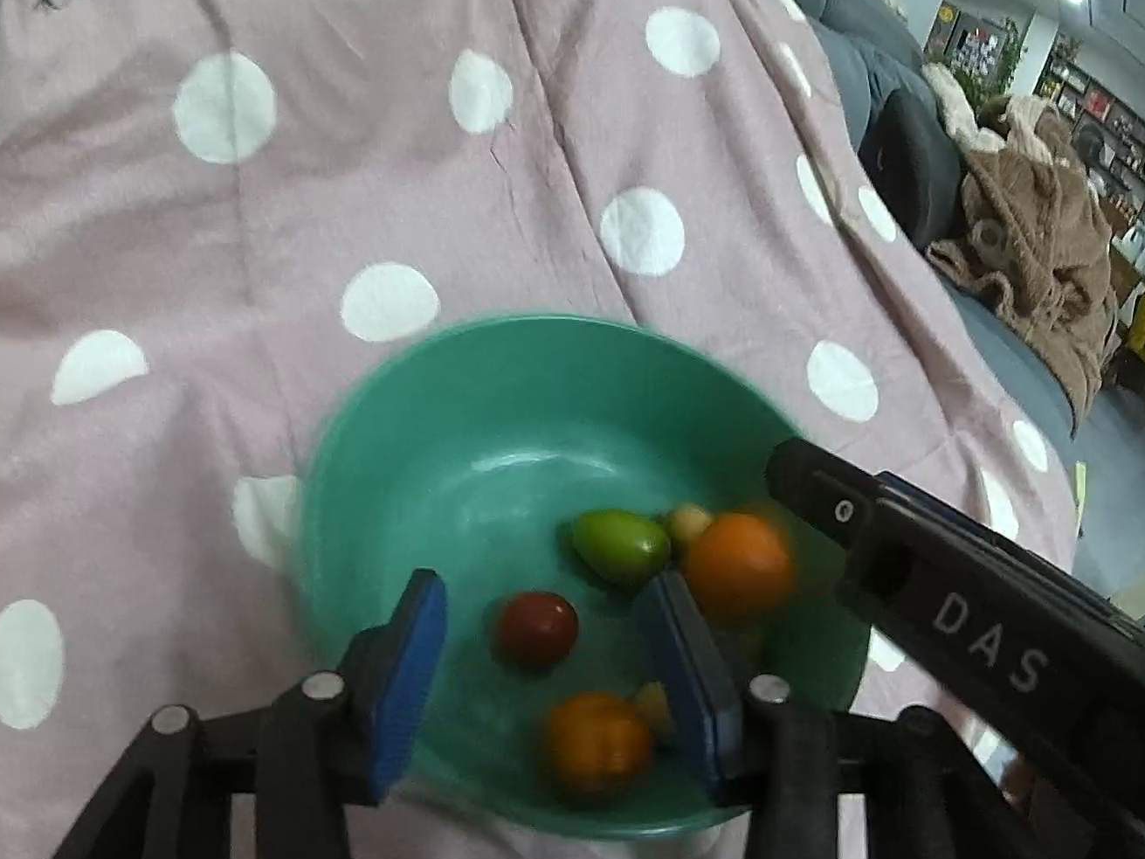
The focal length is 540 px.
**Compared to the green bowl at (x=411, y=439), does the green fruit at (x=619, y=545) lie to the left or the right in this wrist-camera image?**
right

**What camera-frame translation would place the red tomato at (x=539, y=628) exactly where the green bowl at (x=411, y=439) is (left/right, up/down, forward/back)? (in cm)**
left: 5.4 / up: 7.2 / forward: 2.4

**Fingers open to 5 cm. Is the red tomato at (x=539, y=628) too wide for them?**
no

